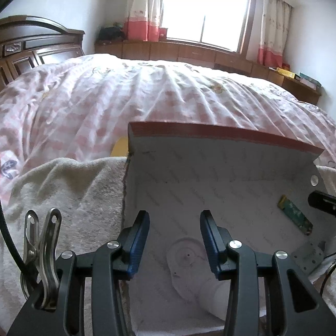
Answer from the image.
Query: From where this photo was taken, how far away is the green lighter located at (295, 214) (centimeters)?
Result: 16.8cm
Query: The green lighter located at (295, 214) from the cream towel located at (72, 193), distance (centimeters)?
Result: 30.8cm
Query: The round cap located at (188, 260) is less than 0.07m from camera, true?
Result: no
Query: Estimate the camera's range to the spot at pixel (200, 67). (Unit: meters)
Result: 1.028m
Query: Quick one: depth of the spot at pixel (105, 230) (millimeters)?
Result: 152mm
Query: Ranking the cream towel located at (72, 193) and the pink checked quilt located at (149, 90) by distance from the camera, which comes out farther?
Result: the pink checked quilt
